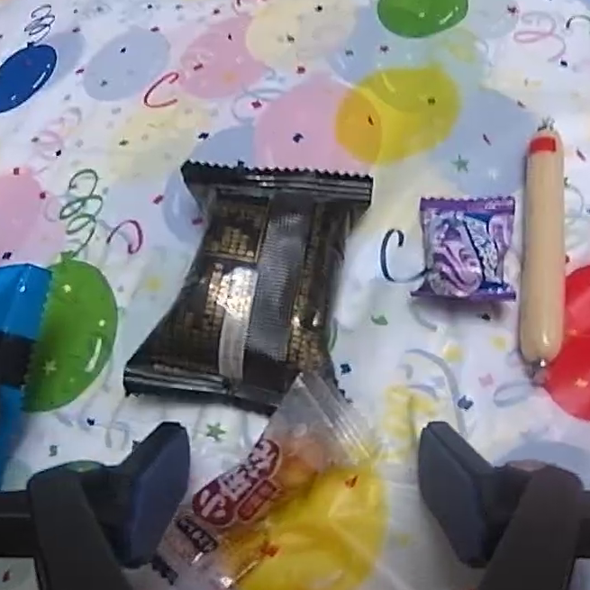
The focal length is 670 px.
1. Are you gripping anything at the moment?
No, the jaws are open
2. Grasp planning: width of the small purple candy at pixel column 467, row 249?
Roughly 26 mm.
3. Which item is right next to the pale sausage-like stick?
The small purple wrapped item is next to the stick, on its left.
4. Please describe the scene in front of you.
Several wrapped snacks lie on a white tablecloth printed with colourful balloons and confetti. There is a black and gold packet, a small purple wrapper, a clear packet with red and white print, a pale sausage-like stick, and part of a blue package at the left edge. Two dark gripper jaws reach in from the bottom corners.
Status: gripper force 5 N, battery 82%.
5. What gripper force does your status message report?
5 N
